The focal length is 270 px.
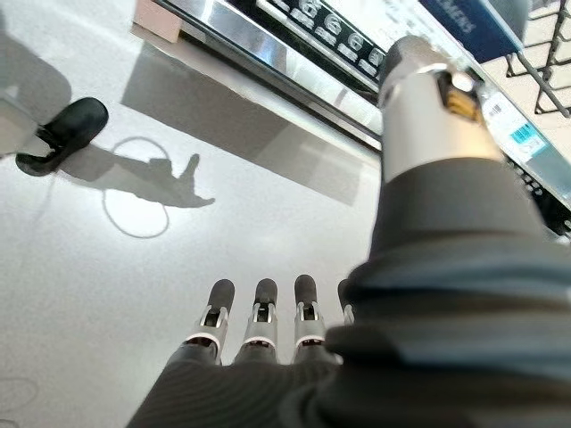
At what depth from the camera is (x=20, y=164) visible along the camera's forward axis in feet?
1.659

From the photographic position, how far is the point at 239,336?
2.406ft

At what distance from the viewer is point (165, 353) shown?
2.202 feet

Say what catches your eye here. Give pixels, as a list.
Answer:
- dishwasher door (295, 45)

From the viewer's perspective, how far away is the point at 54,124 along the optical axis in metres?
0.510
